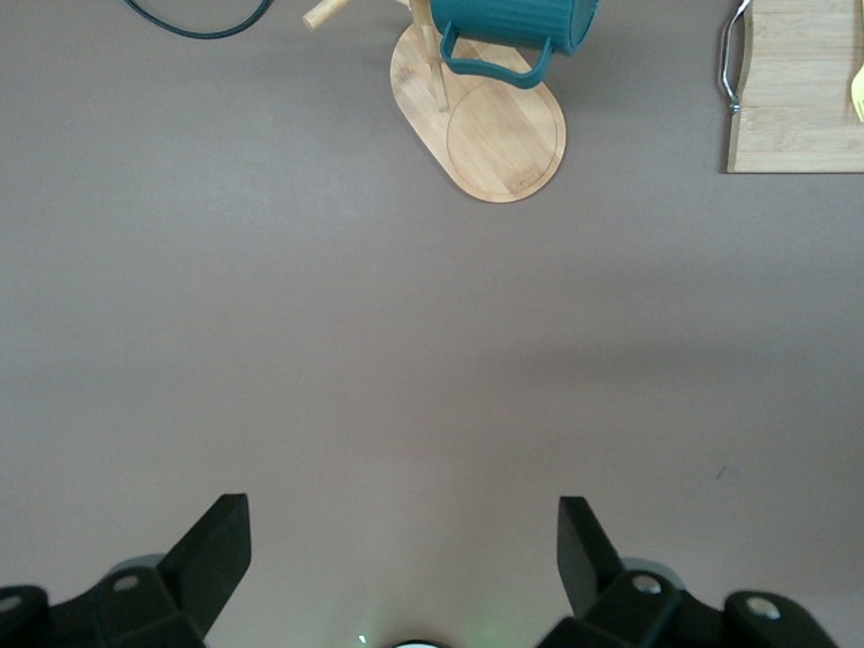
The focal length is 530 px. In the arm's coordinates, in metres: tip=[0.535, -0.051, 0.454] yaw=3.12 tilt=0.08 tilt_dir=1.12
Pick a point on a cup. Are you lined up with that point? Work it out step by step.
Cup: pixel (520, 24)
Spot straight below the gripper: (441, 318)
Gap right in the image ≈ 0.062 m
Gap up in the image ≈ 0.227 m
Image right, in the arm's axes = (cos(yaw), sin(yaw)) = (cos(3.12), sin(3.12)) = (-1.000, 0.022)
Image up, in the arm's axes = (-sin(yaw), cos(yaw)) = (-0.022, -1.000)
Move = gap right × image right + gap up × image up = 0.062 × (-1.000, 0.022) + 0.227 × (-0.022, -1.000) = (-0.067, -0.226) m
Target = tip + move = (0.535, -0.051) + (-0.067, -0.226) = (0.468, -0.277) m
Distance to move = √((-0.067)² + (-0.226)²) = 0.236 m
Lined up (within 0.02 m)? 0.236 ≥ 0.02, so no
